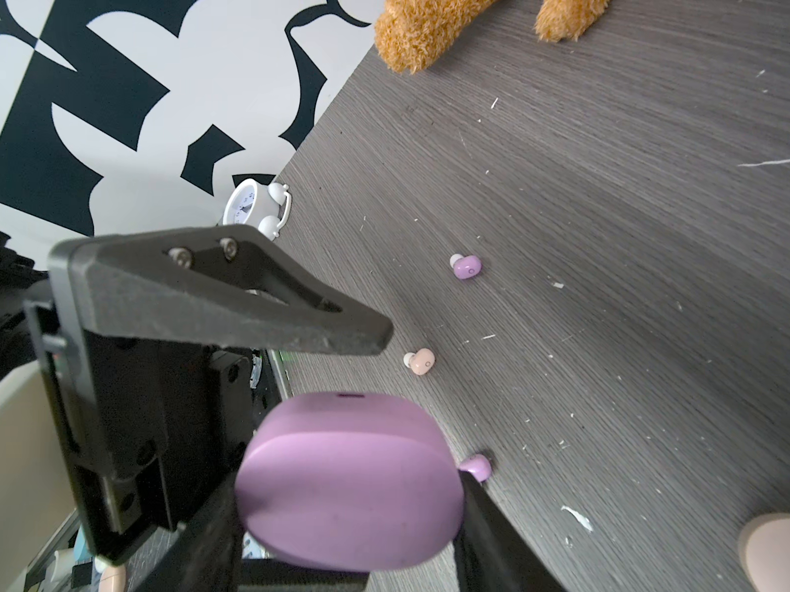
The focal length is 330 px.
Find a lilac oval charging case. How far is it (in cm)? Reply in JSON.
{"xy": [347, 486], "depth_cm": 8.0}
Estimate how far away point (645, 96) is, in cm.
23.2
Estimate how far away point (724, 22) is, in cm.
21.5
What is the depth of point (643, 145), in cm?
22.5
